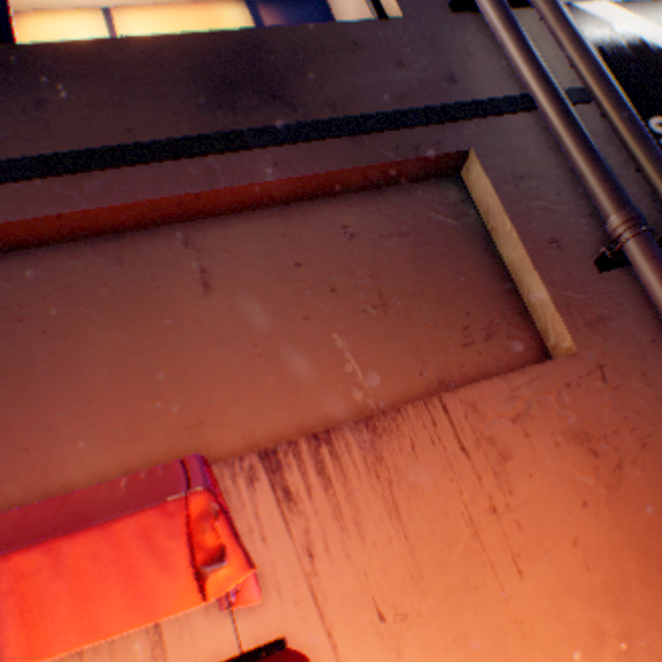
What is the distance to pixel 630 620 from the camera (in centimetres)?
314

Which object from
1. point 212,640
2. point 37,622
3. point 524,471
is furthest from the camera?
point 524,471

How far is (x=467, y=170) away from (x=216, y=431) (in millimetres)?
2516

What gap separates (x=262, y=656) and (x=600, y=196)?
3.26 metres

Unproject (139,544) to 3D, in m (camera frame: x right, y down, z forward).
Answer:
(-0.59, 0.67, 2.19)

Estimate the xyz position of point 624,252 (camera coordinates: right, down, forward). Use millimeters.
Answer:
(1885, -503, 3870)

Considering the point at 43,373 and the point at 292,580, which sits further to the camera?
the point at 43,373

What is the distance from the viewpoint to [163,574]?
2140mm

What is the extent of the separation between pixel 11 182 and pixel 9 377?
111cm

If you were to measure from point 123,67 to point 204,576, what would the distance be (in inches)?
136

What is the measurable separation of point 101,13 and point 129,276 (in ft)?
10.9

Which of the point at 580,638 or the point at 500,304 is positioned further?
the point at 500,304

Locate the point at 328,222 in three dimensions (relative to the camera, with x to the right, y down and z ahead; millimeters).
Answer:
(13, -740, 4344)

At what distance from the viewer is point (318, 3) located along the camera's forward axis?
6419mm

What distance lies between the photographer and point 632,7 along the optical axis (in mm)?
5117

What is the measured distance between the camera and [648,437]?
3.59 metres

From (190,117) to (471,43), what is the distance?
232 cm

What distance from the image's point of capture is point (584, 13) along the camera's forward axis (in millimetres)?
4985

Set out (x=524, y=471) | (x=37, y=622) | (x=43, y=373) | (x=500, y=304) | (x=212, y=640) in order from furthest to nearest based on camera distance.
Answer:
(x=500, y=304)
(x=43, y=373)
(x=524, y=471)
(x=212, y=640)
(x=37, y=622)

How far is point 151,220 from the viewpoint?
4104 millimetres

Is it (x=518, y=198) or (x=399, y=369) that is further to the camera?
(x=518, y=198)

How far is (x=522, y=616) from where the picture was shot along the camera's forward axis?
10.2ft

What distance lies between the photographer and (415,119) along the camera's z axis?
4.48m
